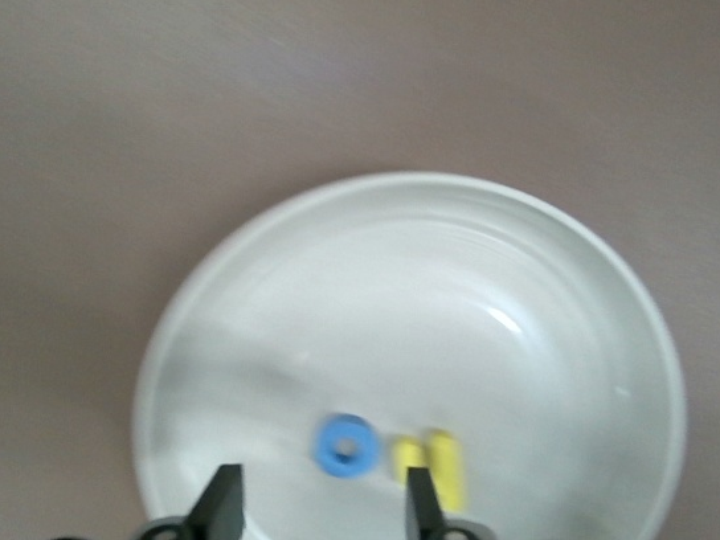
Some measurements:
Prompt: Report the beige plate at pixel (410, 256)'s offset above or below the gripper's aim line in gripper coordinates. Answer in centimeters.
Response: up: 7.6

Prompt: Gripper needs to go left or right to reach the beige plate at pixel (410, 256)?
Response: right

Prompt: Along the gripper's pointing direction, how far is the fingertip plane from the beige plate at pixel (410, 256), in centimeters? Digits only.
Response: 3.5

